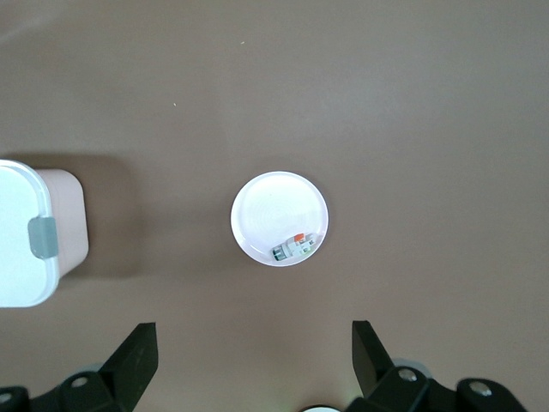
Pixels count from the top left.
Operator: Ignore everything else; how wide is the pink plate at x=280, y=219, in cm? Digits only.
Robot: 18.6
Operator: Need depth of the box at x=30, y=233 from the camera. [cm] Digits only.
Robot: 50.5
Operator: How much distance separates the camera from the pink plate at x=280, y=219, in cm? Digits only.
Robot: 64.5
